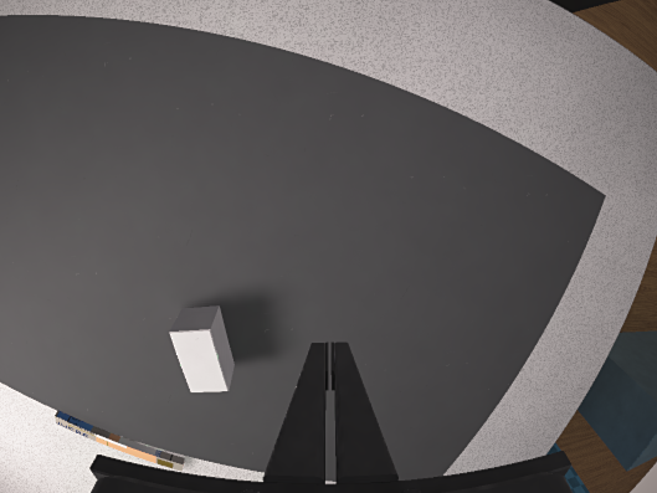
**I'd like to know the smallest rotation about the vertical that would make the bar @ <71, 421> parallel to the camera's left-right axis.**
21 deg

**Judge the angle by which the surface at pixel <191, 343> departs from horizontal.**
0 deg

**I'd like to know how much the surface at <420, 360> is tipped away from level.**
0 deg

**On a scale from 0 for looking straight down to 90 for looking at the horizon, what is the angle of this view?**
20 deg

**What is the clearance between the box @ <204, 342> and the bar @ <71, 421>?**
157 mm

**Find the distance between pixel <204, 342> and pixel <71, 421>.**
261 mm

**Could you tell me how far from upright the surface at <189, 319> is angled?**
0 deg

